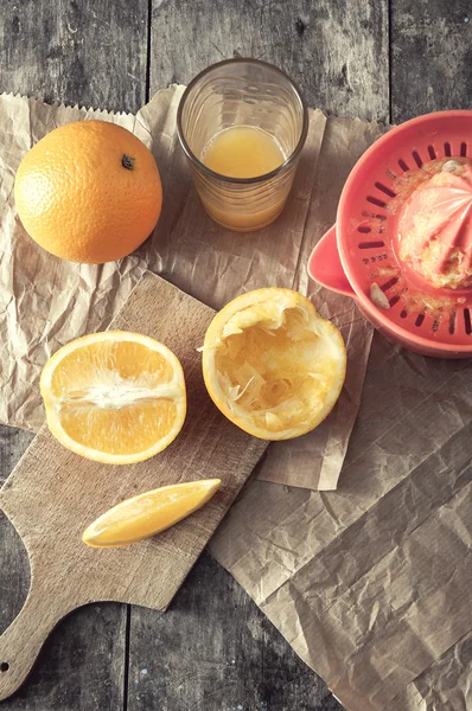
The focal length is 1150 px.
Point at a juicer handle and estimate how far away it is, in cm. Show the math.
Position in the image: (329, 266)
Endpoints: (321, 237), (338, 293)
Apparent size = √((338 − 321)² + (293 − 237)²) = 59 px
Actual size ≈ 3.1 cm
Distance = focal length × actual size / apparent size = 1150 × 3.1 / 59 = 60.4 cm
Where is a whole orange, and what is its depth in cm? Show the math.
Position in the image: (89, 192)
Endpoints: (14, 189), (161, 196)
Apparent size = √((161 − 14)² + (196 − 189)²) = 147 px
Actual size ≈ 7.8 cm
Distance = focal length × actual size / apparent size = 1150 × 7.8 / 147 = 61.0 cm
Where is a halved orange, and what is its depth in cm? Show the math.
Position in the image: (273, 364)
Endpoints: (244, 294), (303, 434)
Apparent size = √((303 − 244)² + (434 − 294)²) = 152 px
Actual size ≈ 8.2 cm
Distance = focal length × actual size / apparent size = 1150 × 8.2 / 152 = 62.0 cm
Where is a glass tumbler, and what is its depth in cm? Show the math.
Position in the image: (246, 109)
Endpoints: (240, 58), (246, 231)
Apparent size = √((246 − 240)² + (231 − 58)²) = 173 px
Actual size ≈ 9.4 cm
Distance = focal length × actual size / apparent size = 1150 × 9.4 / 173 = 62.5 cm
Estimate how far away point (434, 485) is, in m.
0.63
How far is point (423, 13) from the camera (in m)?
0.67
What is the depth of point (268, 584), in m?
0.64
